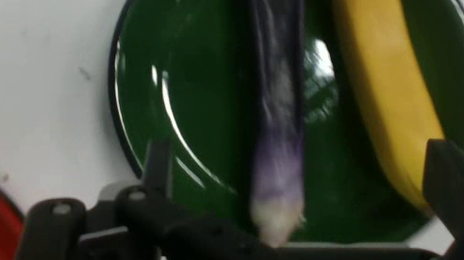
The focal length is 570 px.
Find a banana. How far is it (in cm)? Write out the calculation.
Position in the image: (384, 71)
Endpoints: (340, 40), (407, 26)
Span in pixels = √((407 - 340)² + (40 - 26)²) = 68 px
True span ≈ 3.9 cm
Depth = focal length · true span / span in pixels = 570 · 3.9 / 68 = 32.7 cm
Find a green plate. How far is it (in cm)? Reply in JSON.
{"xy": [183, 74], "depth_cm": 37.3}
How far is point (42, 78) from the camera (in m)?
0.379
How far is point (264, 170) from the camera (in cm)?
31.9
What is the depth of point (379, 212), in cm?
32.8
